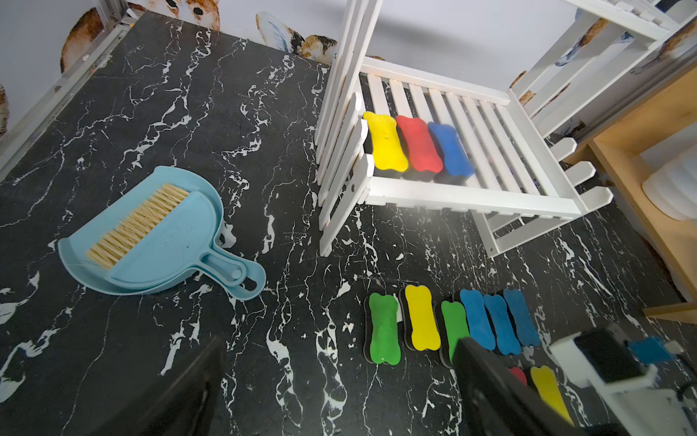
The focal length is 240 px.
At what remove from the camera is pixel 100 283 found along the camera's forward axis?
234 mm

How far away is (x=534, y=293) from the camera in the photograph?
0.394 m

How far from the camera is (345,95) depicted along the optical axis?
251 millimetres

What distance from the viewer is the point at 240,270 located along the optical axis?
9.87 inches

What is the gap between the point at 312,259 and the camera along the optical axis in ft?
1.045

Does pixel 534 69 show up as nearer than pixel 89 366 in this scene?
No

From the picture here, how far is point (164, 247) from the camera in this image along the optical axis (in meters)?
0.262

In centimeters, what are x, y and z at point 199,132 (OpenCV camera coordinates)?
(-21.1, -11.2, 36.3)

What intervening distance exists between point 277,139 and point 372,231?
0.679ft

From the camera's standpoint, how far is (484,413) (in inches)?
2.85

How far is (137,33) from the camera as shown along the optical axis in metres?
0.425

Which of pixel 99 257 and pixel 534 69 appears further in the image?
pixel 534 69

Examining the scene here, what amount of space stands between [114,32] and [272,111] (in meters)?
0.315

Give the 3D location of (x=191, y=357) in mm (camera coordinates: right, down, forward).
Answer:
(-47, 43, 77)

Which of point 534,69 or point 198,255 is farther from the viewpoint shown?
point 534,69

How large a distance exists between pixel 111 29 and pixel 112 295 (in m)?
0.490

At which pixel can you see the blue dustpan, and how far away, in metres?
[151, 234], 0.266 metres

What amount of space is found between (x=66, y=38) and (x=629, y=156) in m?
1.137
